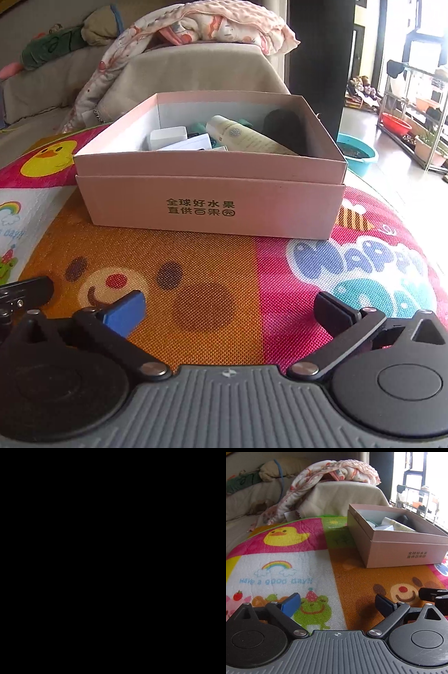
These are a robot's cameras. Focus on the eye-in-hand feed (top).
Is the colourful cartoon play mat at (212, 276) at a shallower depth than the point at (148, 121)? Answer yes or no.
Yes
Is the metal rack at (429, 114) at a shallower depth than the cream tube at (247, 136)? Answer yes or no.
No
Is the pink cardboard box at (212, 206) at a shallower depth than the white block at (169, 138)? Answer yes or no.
Yes
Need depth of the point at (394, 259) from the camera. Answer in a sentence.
Measured from the camera, the point at (394, 259) is 18cm away.
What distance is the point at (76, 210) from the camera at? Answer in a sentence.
Along the camera's viewing axis, the point at (76, 210) is 22cm out.
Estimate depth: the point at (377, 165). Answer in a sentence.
The point at (377, 165) is at a depth of 147cm.
